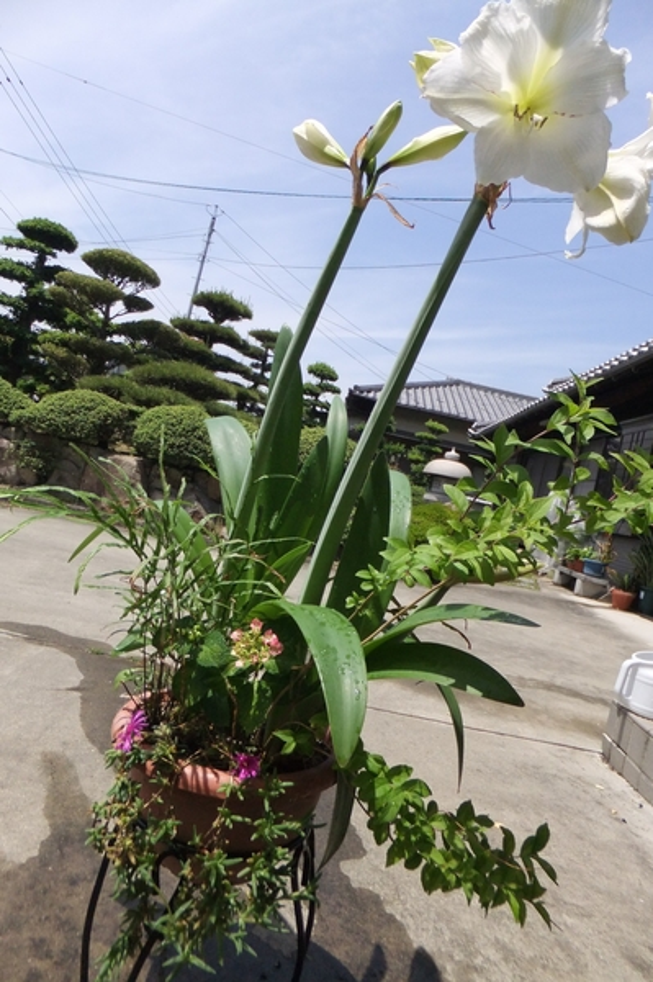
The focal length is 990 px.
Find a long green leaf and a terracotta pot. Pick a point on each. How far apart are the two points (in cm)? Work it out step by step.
Long green leaf: at (274, 447), depth ≈ 119.7 cm
Terracotta pot: at (215, 791), depth ≈ 109.9 cm
Difference in the image plane ≈ 39.1 cm
Depth difference = 119.7 − 109.9 = 9.8 cm
Distance = √(difference in the image plane² + depth difference²) = √(39.1² + 9.8²) = 40.3 cm
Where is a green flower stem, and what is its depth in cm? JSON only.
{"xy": [387, 406], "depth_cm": 111.6}
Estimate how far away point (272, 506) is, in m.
1.201
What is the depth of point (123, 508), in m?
1.122
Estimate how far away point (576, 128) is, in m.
1.022
